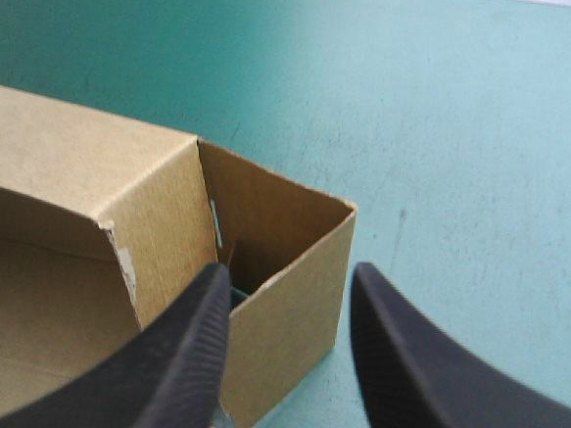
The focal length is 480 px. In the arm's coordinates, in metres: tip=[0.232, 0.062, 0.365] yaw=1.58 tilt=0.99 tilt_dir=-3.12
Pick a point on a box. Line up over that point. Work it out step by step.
Box: pixel (100, 210)
Going straight down, the gripper lands: below the picture
Offset right in the picture ≈ -0.095 m
Offset up in the picture ≈ 0.083 m
Picture right, in the arm's axes = (cos(yaw), sin(yaw)) = (cos(1.58), sin(1.58)) = (-0.009, 1.000)
Picture up, in the arm's axes = (-sin(yaw), cos(yaw)) = (-1.000, -0.009)
Move = offset right × picture right + offset up × picture up = -0.095 × (-0.009, 1.000) + 0.083 × (-1.000, -0.009) = (-0.082, -0.096) m
New position = tip + move = (0.232, 0.062) + (-0.082, -0.096) = (0.150, -0.034) m
Distance to move = √((-0.082)² + (-0.096)²) = 0.126 m
Lined up to begin with (within 0.02 m)? 0.126 ≥ 0.02, so no
